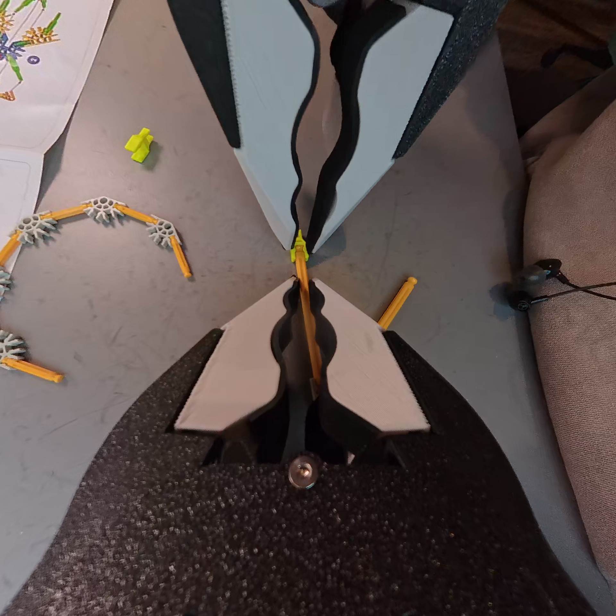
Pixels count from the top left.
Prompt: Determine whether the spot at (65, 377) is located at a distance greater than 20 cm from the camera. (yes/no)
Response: No.

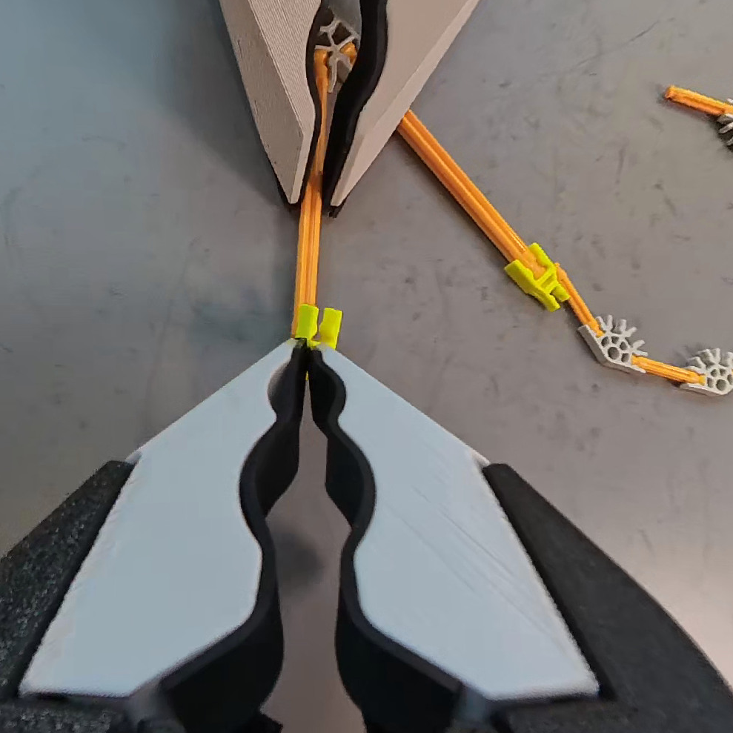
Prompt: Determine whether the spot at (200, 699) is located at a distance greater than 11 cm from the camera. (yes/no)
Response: No.

